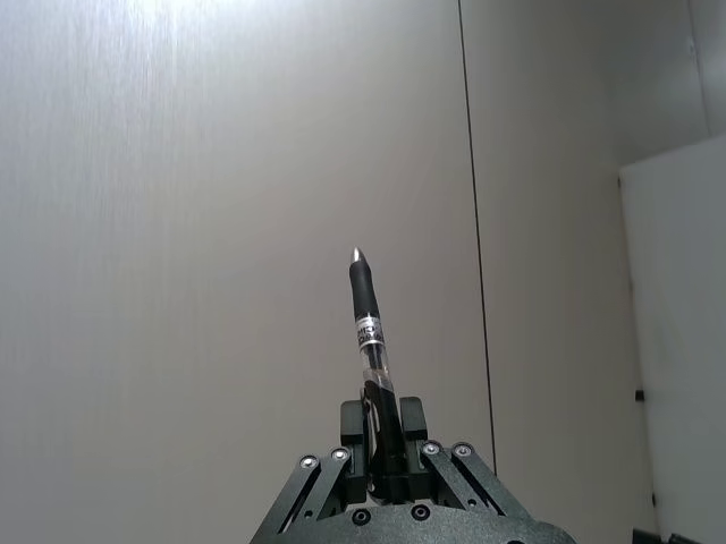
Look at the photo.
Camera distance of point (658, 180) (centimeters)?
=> 85.3
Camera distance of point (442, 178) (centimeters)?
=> 59.7
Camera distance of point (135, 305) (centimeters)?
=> 36.1
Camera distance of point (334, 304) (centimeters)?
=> 47.0
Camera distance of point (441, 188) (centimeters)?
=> 59.2
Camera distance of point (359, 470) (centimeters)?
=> 14.6
